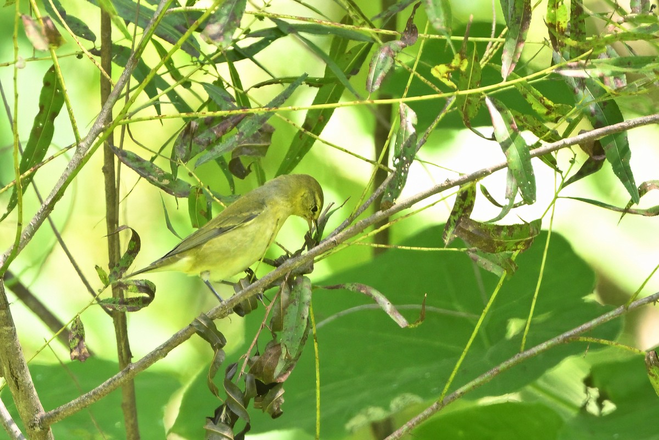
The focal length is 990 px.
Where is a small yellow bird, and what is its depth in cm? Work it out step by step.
Location: (243, 229)
Opposite edges: (129, 275), (319, 185)
Size in pixels = √((319 - 129)² + (275 - 185)²) = 210 px
Actual size ≈ 13.1 cm
Depth = focal length × actual size / size in pixels = 990 × 13.1 / 210 = 61.8 cm
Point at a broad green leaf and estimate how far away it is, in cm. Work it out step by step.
Location: (324, 97)
Opposite edges: (284, 174), (361, 43)
Size in pixels = √((361 - 284)² + (174 - 43)²) = 152 px
Actual size ≈ 8.4 cm
Depth = focal length × actual size / size in pixels = 990 × 8.4 / 152 = 54.7 cm
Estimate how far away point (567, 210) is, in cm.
79.4
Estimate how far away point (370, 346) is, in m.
0.655
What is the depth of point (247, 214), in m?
0.615
